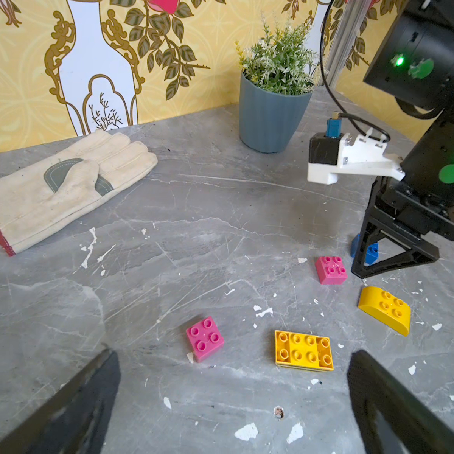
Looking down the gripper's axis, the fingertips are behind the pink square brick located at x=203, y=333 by 0.13 m.
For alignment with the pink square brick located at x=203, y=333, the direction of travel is left.
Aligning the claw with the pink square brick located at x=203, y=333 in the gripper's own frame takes 0.03 m left and 0.14 m down.
